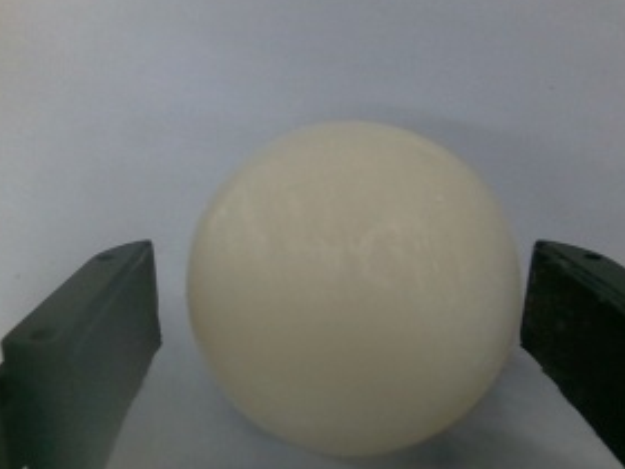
1. What's the z-distance of the ball at (349, 289) from the camera?
A. 0.13 meters
B. 0.19 meters
C. 0.27 meters
D. 0.09 meters
D. 0.09 meters
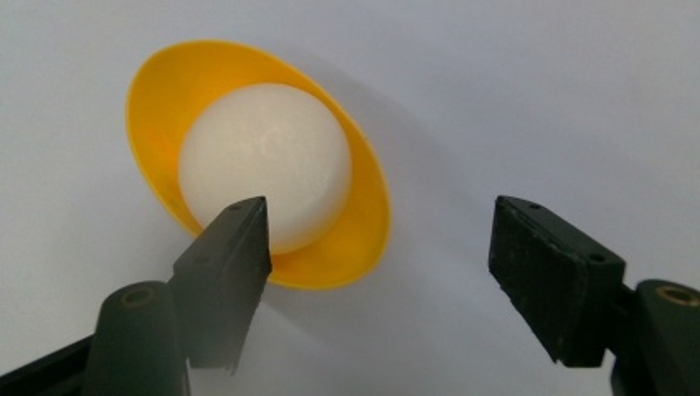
2. What's the z-distance of the white ball at (263, 165) from the camera?
A. 0.06 meters
B. 0.03 meters
C. 0.13 meters
C. 0.13 meters
